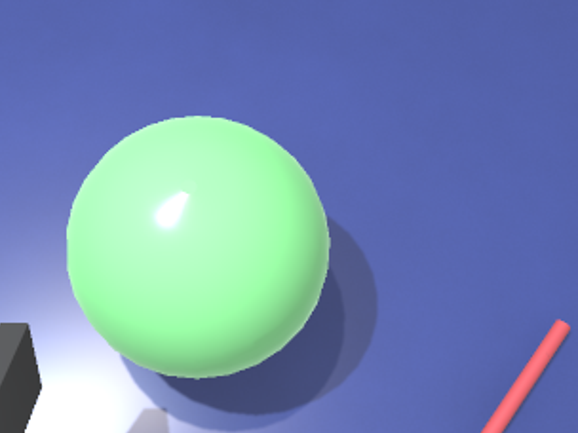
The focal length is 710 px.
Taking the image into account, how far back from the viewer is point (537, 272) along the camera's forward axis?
7.37 inches

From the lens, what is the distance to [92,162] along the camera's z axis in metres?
0.196

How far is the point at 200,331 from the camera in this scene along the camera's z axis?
13.1 centimetres

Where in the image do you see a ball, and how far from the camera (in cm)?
(196, 247), 12.7 cm

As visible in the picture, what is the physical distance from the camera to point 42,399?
167mm

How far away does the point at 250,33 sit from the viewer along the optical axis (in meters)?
0.217

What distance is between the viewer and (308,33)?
21.8 centimetres

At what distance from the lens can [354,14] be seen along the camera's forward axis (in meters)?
0.222

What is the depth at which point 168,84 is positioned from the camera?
20.8 cm
